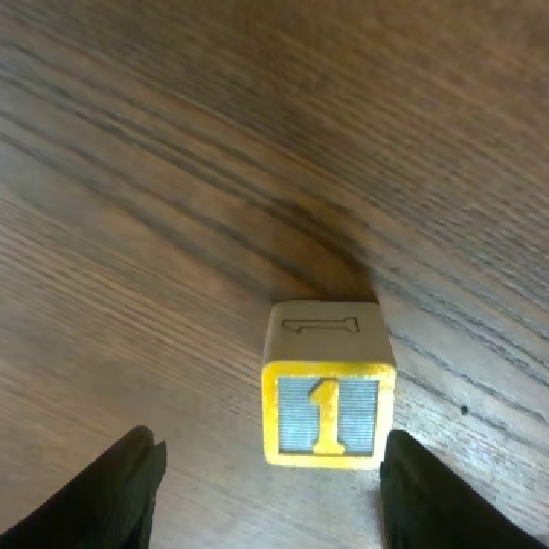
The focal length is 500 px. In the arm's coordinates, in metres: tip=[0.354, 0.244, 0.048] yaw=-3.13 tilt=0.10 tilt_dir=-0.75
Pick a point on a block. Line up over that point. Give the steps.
Block: at (330, 372)
Going straight down, the gripper lands at: (274, 389)
Offset right in the picture ≈ 0.013 m
Offset up in the picture ≈ 0.006 m
Picture right, in the arm's axes = (cos(yaw), sin(yaw)) = (cos(-3.13), sin(-3.13)) = (-1.000, -0.012)
Picture up, in the arm's axes = (-sin(yaw), cos(yaw)) = (0.012, -1.000)
Move = offset right × picture right + offset up × picture up = 0.013 × (-1.000, -0.012) + 0.006 × (0.012, -1.000) = (-0.013, -0.006) m
Target = tip + move = (0.354, 0.244) + (-0.013, -0.006) = (0.341, 0.238) m
Length of the move = √((-0.013)² + (-0.006)²) = 0.014 m
Already lined up (within 0.02 m)? 0.014 < 0.02, so yes
